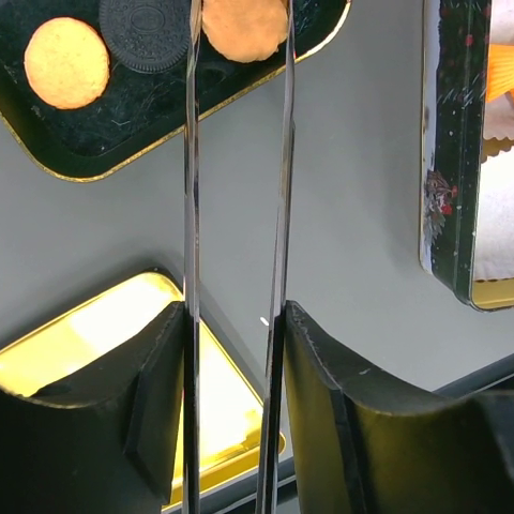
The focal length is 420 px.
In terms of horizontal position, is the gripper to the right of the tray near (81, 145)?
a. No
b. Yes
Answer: b
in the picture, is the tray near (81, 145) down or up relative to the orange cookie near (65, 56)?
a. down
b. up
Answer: a
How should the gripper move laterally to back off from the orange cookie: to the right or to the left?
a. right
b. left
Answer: a
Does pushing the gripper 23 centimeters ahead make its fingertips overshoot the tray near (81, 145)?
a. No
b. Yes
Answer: b
